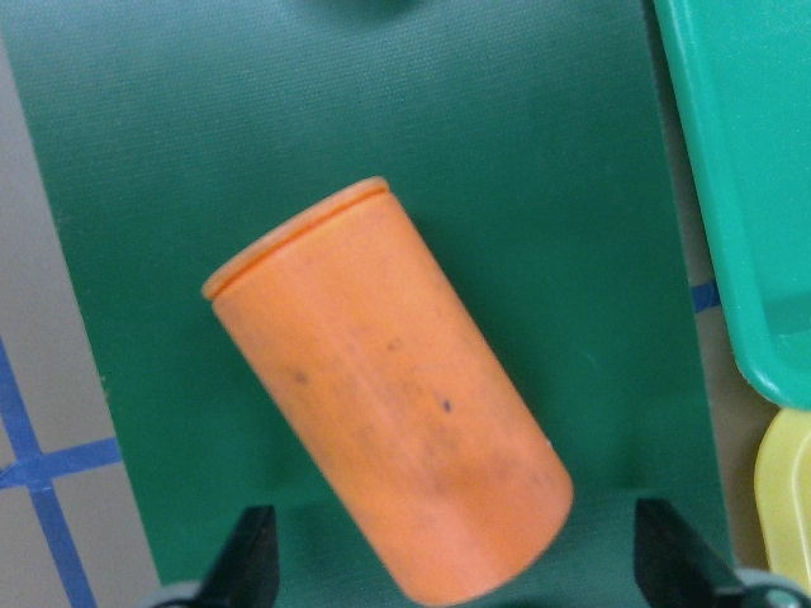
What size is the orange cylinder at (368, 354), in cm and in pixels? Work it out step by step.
Physical size ≈ 8.6 cm
Edges: (285, 223), (511, 578)
Size in pixels = √((511 − 285)² + (578 − 223)²) = 421 px
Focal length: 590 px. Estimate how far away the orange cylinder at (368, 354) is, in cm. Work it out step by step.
Distance = focal length × physical size ÷ size in pixels = 590 × 8.6 ÷ 421 = 12.1 cm
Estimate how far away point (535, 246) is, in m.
0.144
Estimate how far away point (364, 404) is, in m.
0.116
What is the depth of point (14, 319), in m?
0.217
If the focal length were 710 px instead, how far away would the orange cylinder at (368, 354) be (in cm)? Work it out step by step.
Distance = focal length × physical size ÷ size in pixels = 710 × 8.6 ÷ 421 = 14.5 cm
